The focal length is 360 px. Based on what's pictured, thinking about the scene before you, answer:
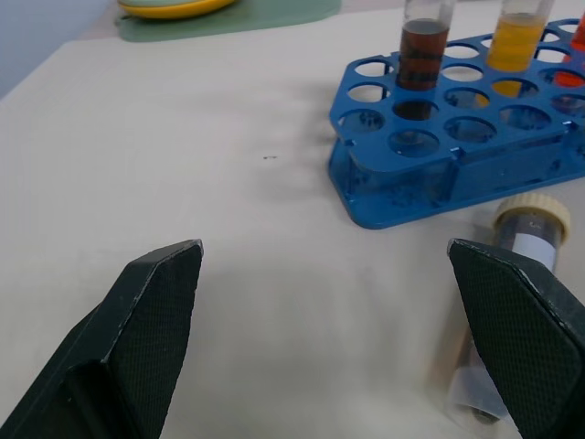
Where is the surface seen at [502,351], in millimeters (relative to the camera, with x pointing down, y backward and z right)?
(27, -76, 44)

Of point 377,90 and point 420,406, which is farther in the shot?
point 377,90

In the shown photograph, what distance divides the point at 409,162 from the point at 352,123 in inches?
2.07

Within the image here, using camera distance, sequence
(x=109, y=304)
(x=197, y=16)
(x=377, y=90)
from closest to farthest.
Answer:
(x=109, y=304) < (x=377, y=90) < (x=197, y=16)

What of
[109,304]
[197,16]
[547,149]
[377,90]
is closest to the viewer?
[109,304]

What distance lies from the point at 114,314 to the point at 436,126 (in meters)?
0.191

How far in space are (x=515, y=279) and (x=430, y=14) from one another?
18.2cm

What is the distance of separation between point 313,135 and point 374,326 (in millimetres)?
157

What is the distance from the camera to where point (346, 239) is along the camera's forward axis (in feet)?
0.661

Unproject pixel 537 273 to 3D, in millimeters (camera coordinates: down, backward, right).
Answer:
(10, -71, 48)

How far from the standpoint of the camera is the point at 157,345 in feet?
0.233

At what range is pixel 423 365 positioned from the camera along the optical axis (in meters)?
0.148

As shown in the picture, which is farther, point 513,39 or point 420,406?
point 513,39

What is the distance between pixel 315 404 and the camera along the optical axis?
0.138 m

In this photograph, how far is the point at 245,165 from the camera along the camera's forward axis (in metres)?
0.253

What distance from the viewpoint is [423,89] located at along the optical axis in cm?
22.9

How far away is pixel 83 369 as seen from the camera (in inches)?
2.21

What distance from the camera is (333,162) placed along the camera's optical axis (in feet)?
0.793

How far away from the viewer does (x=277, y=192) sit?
0.759 ft

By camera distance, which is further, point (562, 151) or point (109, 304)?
point (562, 151)

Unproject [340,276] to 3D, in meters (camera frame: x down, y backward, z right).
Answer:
(0.027, -0.182, 0.024)

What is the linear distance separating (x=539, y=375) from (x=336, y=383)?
9.1 cm
